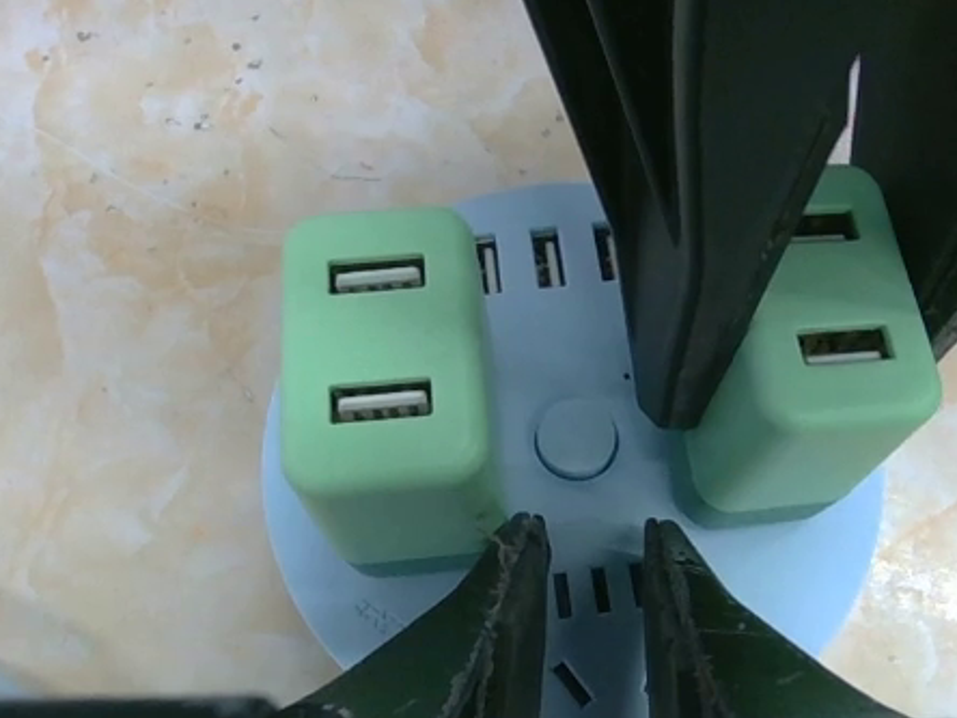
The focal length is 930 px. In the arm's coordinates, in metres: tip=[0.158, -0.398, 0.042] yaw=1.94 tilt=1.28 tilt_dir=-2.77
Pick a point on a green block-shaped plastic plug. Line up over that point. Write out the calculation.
Green block-shaped plastic plug: at (828, 391)
Spot straight below the gripper: (593, 554)
Offset right in the image ≈ 0.029 m
Offset up in the image ≈ 0.008 m
Image right, in the arm's axes = (cos(yaw), sin(yaw)) = (cos(1.94), sin(1.94)) = (-0.361, 0.933)
Image up, in the arm's axes = (-sin(yaw), cos(yaw)) = (-0.933, -0.361)
Move = offset right × image right + offset up × image up = 0.029 × (-0.361, 0.933) + 0.008 × (-0.933, -0.361) = (-0.018, 0.024) m
New position = tip + move = (0.158, -0.398) + (-0.018, 0.024) = (0.140, -0.374) m
Length of the move = √((-0.018)² + 0.024²) = 0.030 m
Lined up before the move (within 0.02 m)? 0.030 ≥ 0.02, so no
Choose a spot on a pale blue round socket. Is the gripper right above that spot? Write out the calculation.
Pale blue round socket: at (789, 563)
Spot straight below the gripper: (593, 554)
Offset right in the image ≈ 0.033 m
Offset up in the image ≈ -0.002 m
Image right, in the arm's axes = (cos(yaw), sin(yaw)) = (cos(1.94), sin(1.94)) = (-0.361, 0.933)
Image up, in the arm's axes = (-sin(yaw), cos(yaw)) = (-0.933, -0.361)
Move = offset right × image right + offset up × image up = 0.033 × (-0.361, 0.933) + (-0.002) × (-0.933, -0.361) = (-0.010, 0.032) m
New position = tip + move = (0.158, -0.398) + (-0.010, 0.032) = (0.148, -0.366) m
Length of the move = √((-0.010)² + 0.032²) = 0.034 m
Lined up (within 0.02 m)? 0.034 ≥ 0.02, so no
